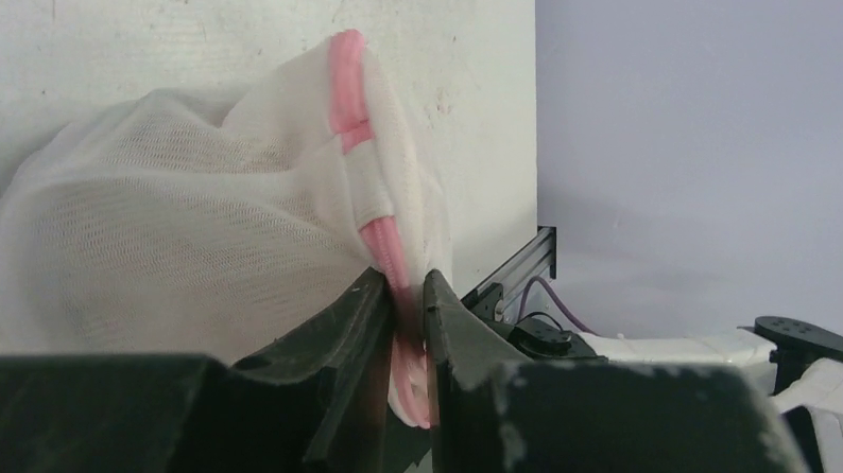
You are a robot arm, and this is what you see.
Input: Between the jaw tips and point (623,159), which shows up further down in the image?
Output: The jaw tips.
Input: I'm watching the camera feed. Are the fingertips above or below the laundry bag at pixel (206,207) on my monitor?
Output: Below.
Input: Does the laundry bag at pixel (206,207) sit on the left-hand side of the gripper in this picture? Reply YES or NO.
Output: YES
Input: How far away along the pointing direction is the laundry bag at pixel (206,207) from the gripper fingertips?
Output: About 0.017 m.
